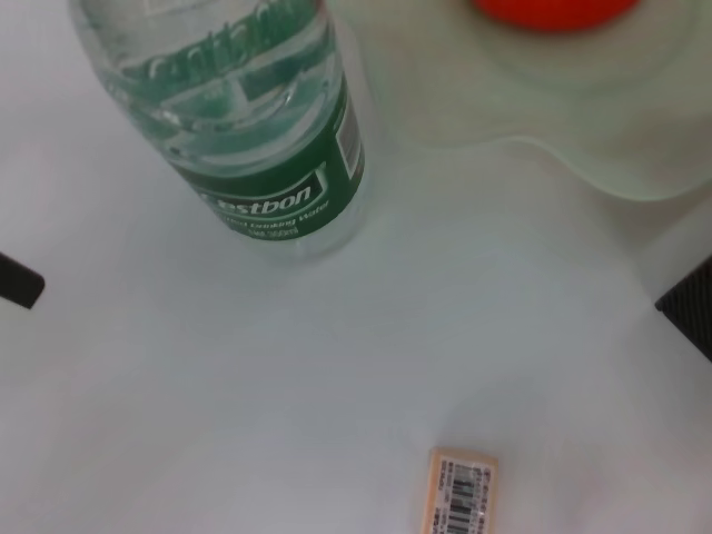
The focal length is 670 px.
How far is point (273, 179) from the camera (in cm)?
18.7
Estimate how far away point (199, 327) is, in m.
0.255
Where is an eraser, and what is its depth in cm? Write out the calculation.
Position in the image: (461, 490)
Endpoints: (428, 489), (495, 496)
Span in the image = √((495 - 428)² + (496 - 489)²) = 67 px
Actual span ≈ 2.1 cm
Distance = focal length · actual span / span in the image = 670 · 2.1 / 67 = 21.0 cm
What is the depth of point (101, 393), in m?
0.252
